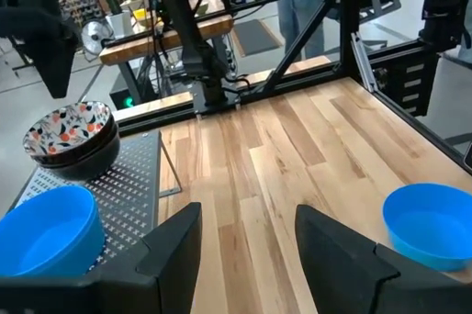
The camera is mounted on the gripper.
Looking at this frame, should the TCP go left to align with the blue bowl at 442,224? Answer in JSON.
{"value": false}
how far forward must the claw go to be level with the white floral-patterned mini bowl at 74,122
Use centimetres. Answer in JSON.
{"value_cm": 34.4}
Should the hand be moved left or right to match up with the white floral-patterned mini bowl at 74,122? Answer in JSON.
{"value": "left"}
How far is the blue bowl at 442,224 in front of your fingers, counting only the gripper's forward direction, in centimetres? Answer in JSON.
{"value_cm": 25.9}
